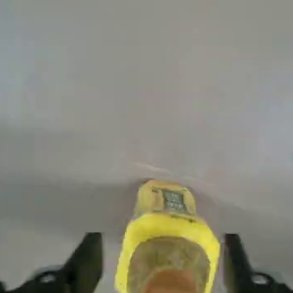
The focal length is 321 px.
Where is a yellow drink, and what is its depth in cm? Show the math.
Pixel: (166, 240)
Endpoints: (120, 250), (216, 271)
Apparent size = √((216 − 120)² + (271 − 250)²) = 98 px
True size ≈ 5.5 cm
Depth = focal length × true size ÷ apparent size = 321 × 5.5 ÷ 98 = 18.0 cm
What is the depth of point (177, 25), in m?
0.354
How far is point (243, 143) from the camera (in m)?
0.363
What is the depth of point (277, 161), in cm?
36.6
